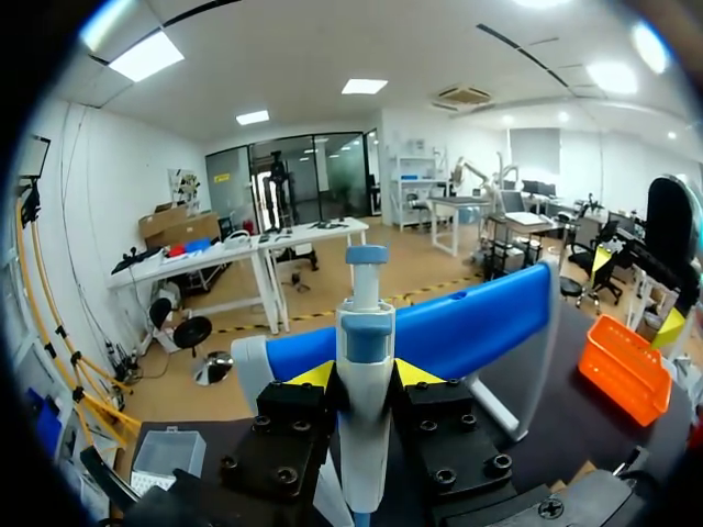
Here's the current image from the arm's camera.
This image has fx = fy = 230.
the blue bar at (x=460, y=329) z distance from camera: 0.15m
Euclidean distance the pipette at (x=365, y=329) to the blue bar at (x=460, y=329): 0.09m
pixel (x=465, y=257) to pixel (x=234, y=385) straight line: 2.98m
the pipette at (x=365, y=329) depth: 0.10m
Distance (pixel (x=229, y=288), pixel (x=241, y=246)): 1.49m
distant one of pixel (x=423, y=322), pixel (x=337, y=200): pixel (x=337, y=200)
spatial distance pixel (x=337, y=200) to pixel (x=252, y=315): 4.27m
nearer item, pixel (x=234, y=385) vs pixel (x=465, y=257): pixel (x=234, y=385)
